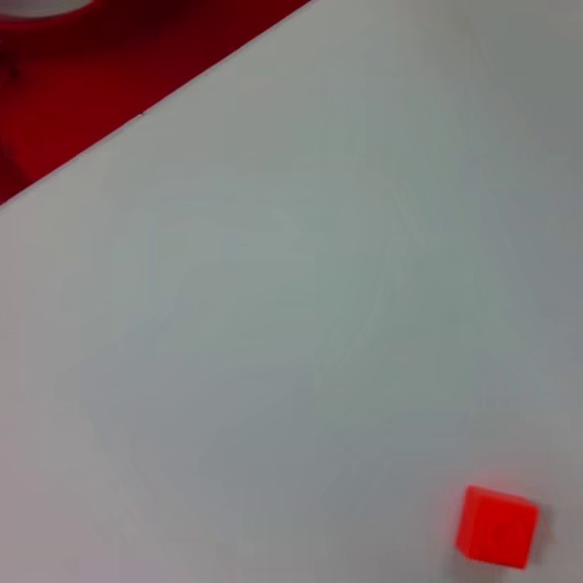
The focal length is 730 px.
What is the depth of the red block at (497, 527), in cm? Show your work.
Actual size ≈ 1.7 cm
Opposite edges: (460, 519), (532, 536)
Apparent size = sqrt((532 - 460)^2 + (536 - 519)^2) = 74 px
Depth = focal length * actual size / apparent size = 730 * 1.7 / 74 = 16.8 cm
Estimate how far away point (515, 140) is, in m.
0.190
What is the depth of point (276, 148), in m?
0.185
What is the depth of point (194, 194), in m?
0.183
